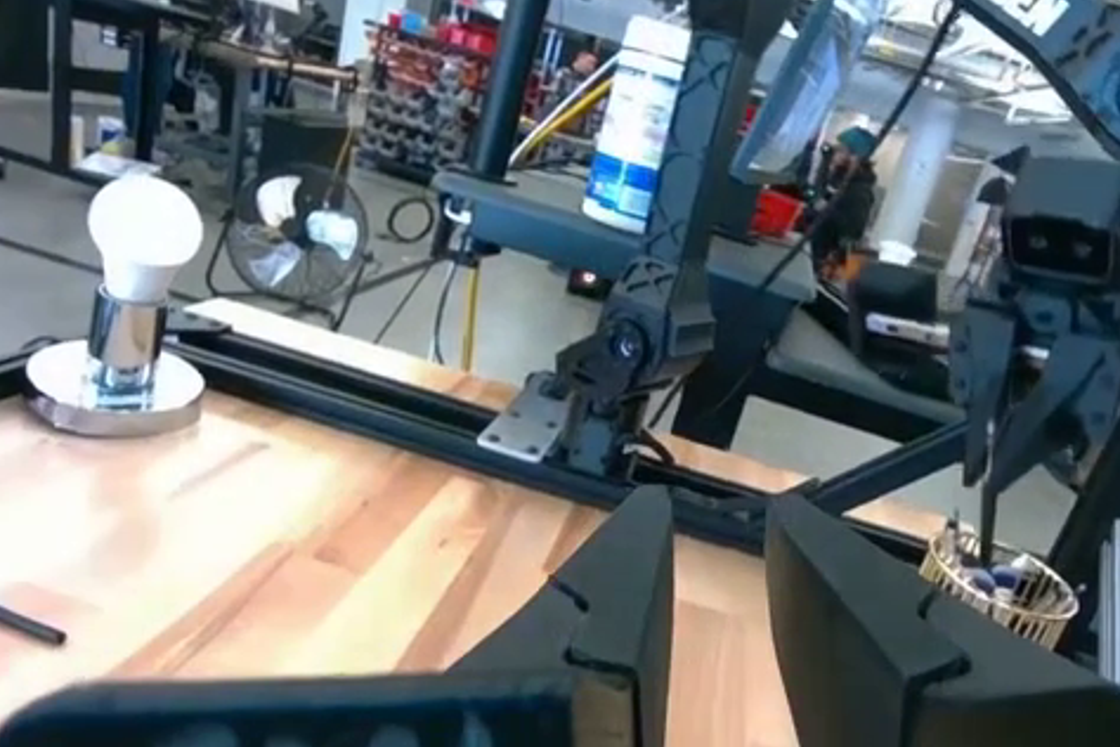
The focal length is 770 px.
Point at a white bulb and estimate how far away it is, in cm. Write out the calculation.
Location: (145, 225)
Endpoints: (145, 176), (145, 301)
Span in pixels = 301 - 176 = 125 px
True span ≈ 7.6 cm
Depth = focal length · true span / span in pixels = 770 · 7.6 / 125 = 46.8 cm
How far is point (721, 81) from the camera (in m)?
0.48
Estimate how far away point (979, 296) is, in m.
0.36
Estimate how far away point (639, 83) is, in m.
0.80
